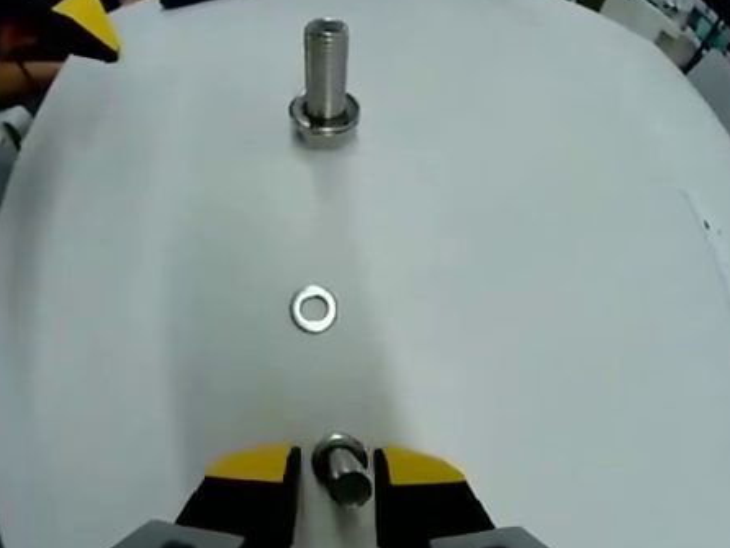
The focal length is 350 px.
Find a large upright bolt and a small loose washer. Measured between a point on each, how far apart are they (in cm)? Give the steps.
Large upright bolt: pixel (324, 80), depth ≈ 13.3 cm
Small loose washer: pixel (313, 309), depth ≈ 14.1 cm
Difference in the image plane ≈ 10.2 cm
Depth difference = 14.1 - 13.3 = 0.8 cm
Total distance = √(difference in the image plane² + depth difference²) = √(10.2² + 0.8²) = 10.2 cm
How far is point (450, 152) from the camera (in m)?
0.169
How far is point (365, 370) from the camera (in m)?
0.133
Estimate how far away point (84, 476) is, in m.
0.116
